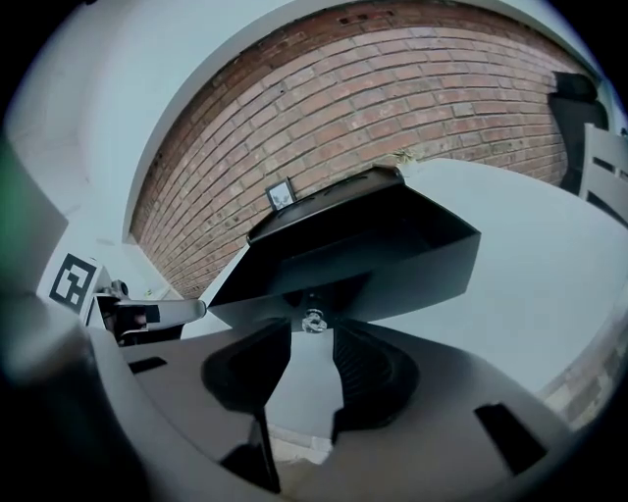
Q: Let me know the depth of the point at <182, 283>. (Unit: mm) Return JSON.
A: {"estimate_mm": 1133}
Q: Is the point at <182, 265> further back in the scene than the point at <346, 156>? Return JSON.
A: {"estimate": true}
Q: How far away does the point at <339, 150> sit from the point where this was shot in mm? Return JSON.
A: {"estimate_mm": 463}
Q: The point at <297, 183> is how far from the camera in mm? Return JSON.
A: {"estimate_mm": 547}
Q: What's the depth of the point at <386, 276> in this frame in mm? Return JSON.
A: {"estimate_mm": 111}
Q: Work out how far the point at <304, 294> is from the camera's viewpoint. (Unit: mm) Return JSON.
A: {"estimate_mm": 120}
